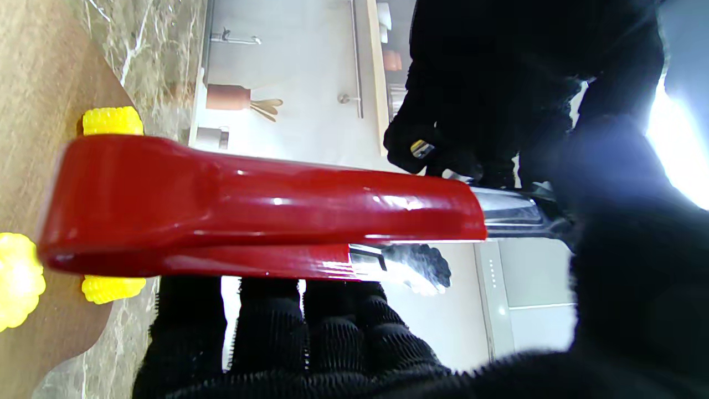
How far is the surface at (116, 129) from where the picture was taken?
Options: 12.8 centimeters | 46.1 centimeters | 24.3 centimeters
24.3 centimeters
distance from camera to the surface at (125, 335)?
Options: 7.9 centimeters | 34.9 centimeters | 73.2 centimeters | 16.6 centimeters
34.9 centimeters
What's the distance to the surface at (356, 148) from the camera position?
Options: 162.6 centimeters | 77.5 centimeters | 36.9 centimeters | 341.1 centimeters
77.5 centimeters
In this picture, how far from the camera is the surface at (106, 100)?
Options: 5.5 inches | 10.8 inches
10.8 inches
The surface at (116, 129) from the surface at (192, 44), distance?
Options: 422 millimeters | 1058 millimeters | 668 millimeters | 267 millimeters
422 millimeters
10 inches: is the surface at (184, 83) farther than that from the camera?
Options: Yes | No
Yes
